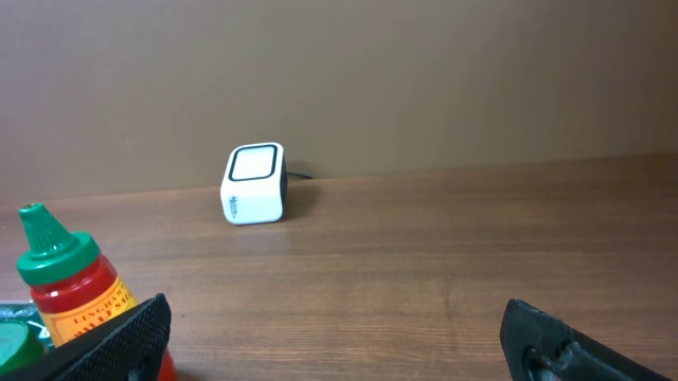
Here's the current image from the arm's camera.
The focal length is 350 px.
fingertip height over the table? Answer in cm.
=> The drop is 19 centimeters.
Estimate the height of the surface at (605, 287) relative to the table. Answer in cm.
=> It's 0 centimeters up.
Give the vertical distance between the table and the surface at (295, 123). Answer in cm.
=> It's 11 centimeters up.
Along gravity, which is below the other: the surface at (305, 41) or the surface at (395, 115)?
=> It's the surface at (395, 115).
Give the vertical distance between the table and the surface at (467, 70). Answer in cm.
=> Its height is 17 centimeters.
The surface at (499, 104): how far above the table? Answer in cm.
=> Its height is 11 centimeters.
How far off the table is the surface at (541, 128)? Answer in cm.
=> Its height is 6 centimeters.
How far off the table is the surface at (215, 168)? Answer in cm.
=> It's 4 centimeters up.
